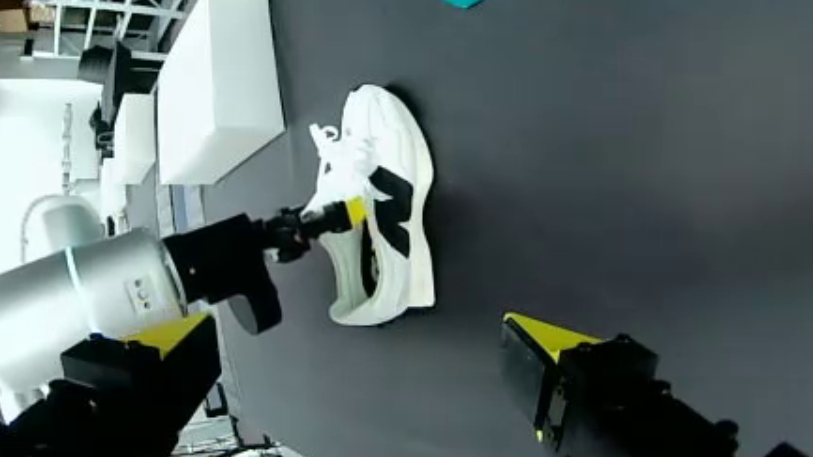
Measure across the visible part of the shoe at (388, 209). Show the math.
Actual size ~ 26.4 cm
Edges: (382, 322), (395, 97)
Apparent size = sqrt((395 - 382)**2 + (322 - 97)**2) = 225 px
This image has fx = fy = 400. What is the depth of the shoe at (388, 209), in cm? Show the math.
Distance = focal length * actual size / apparent size = 400 * 26.4 / 225 = 46.9 cm
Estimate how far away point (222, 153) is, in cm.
74.8
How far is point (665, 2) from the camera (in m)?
0.252
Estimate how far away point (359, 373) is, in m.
0.563
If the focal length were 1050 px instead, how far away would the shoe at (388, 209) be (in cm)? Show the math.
Distance = focal length * actual size / apparent size = 1050 * 26.4 / 225 = 123.2 cm
